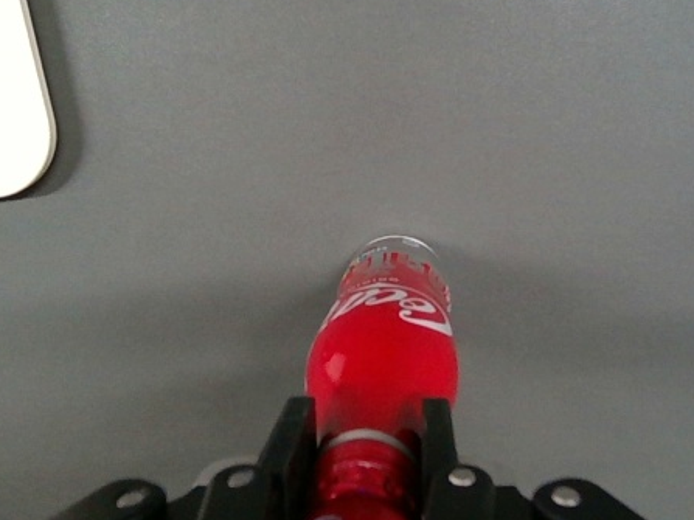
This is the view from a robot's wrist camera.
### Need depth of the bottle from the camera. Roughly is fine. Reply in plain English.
The z-distance from the camera to the bottle is 0.17 m.

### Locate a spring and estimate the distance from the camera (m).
I don't see any spring in this image.

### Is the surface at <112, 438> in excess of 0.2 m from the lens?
Yes

